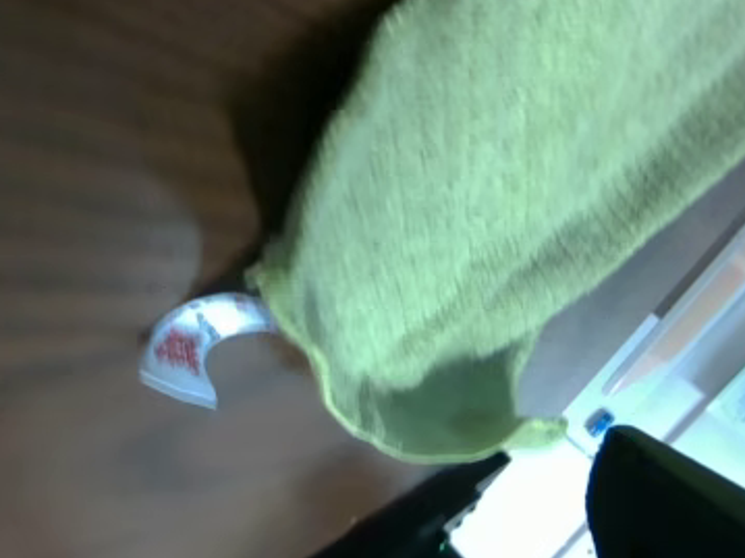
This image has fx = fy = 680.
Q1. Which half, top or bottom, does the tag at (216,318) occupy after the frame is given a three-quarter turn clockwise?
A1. Bottom

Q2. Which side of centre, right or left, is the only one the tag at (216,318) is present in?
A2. Left

